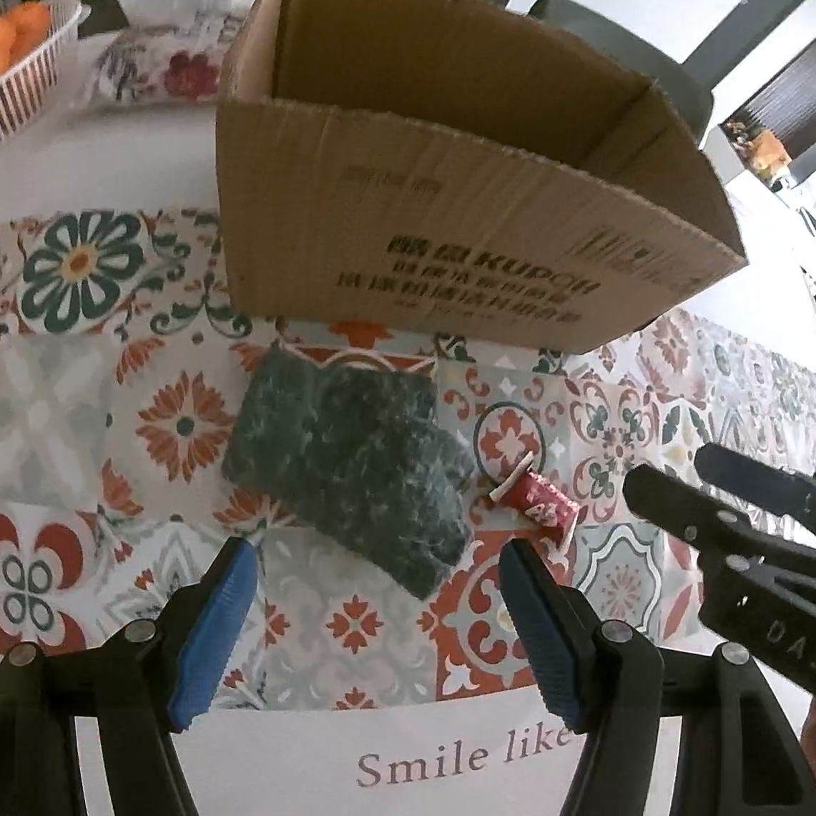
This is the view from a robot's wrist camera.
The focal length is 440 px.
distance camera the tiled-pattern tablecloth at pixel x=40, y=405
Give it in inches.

7.7

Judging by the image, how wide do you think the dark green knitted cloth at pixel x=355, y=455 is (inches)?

4.8

